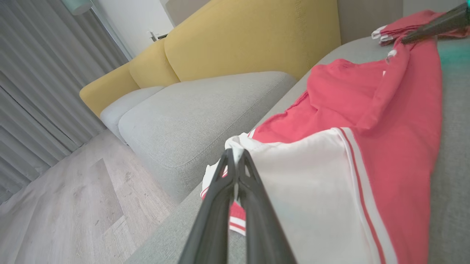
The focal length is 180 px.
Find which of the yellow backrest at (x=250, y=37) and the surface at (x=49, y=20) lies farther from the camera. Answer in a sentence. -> When the yellow backrest at (x=250, y=37) and the surface at (x=49, y=20) are compared by camera distance, the farther is the surface at (x=49, y=20).
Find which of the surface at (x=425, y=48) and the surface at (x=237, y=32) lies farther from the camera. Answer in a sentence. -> When the surface at (x=425, y=48) and the surface at (x=237, y=32) are compared by camera distance, the farther is the surface at (x=237, y=32).
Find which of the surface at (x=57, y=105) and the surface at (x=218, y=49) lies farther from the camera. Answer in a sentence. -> When the surface at (x=57, y=105) and the surface at (x=218, y=49) are compared by camera distance, the farther is the surface at (x=57, y=105).
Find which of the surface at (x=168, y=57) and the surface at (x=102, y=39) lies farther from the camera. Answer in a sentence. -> When the surface at (x=168, y=57) and the surface at (x=102, y=39) are compared by camera distance, the farther is the surface at (x=102, y=39).
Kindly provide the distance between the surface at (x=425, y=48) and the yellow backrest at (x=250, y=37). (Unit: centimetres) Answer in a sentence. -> The surface at (x=425, y=48) and the yellow backrest at (x=250, y=37) sit about 59.7 cm from each other.
